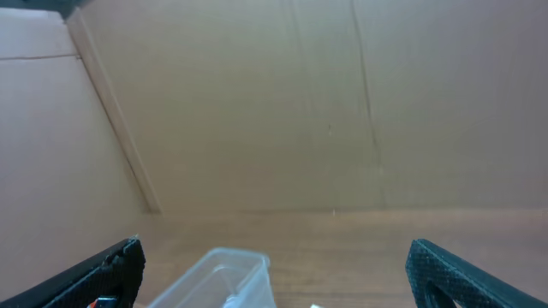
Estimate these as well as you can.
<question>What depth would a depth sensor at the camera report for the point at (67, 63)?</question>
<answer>80.8cm</answer>
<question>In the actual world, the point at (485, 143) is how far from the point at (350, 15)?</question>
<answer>35.5cm</answer>
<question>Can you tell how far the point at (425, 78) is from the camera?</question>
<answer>52.5cm</answer>
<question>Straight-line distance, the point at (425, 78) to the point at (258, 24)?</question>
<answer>36.4cm</answer>
